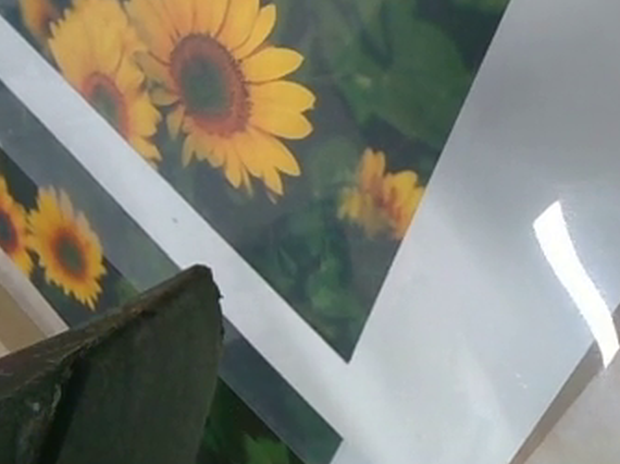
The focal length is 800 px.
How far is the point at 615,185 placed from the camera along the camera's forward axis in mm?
148

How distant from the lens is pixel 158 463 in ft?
0.413

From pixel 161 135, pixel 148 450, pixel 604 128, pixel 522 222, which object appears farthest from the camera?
pixel 161 135

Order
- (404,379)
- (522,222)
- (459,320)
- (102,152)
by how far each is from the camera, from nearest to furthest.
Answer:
(522,222) → (459,320) → (404,379) → (102,152)

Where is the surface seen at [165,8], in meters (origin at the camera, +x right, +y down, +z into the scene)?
(-0.039, -0.063, 0.233)

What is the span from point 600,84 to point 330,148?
78 millimetres

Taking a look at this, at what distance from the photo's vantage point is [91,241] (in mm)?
309

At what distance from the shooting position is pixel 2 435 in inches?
3.48

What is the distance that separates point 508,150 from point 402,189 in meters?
0.033

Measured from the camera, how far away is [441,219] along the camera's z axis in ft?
0.604

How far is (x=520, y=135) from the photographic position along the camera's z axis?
16.0 centimetres

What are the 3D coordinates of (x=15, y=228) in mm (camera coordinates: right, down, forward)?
(-115, -2, 354)

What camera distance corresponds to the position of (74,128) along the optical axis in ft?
0.955

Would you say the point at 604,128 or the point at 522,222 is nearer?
the point at 604,128

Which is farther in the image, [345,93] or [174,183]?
[174,183]

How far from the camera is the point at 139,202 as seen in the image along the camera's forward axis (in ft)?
0.907

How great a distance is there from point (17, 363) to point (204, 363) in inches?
1.66

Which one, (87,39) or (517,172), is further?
(87,39)

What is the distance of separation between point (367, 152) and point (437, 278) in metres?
0.035

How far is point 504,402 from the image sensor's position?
0.189 meters

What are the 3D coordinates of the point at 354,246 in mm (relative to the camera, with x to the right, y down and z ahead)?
(12, 4, 209)

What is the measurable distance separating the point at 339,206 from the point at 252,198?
0.034 m

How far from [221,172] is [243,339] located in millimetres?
54
